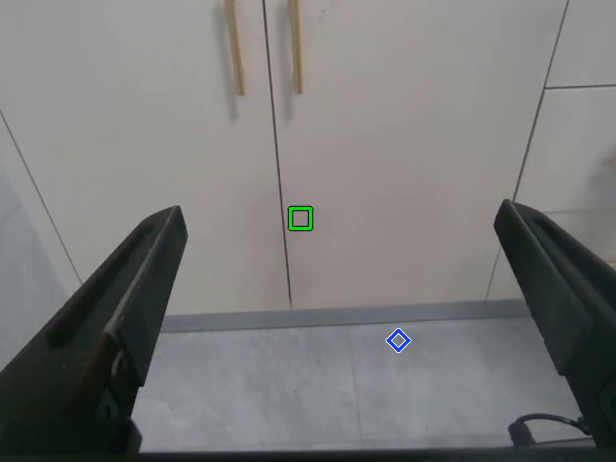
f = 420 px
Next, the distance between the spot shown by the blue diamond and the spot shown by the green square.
396 millimeters
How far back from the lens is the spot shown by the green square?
724 millimeters
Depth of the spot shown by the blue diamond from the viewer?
924 millimeters
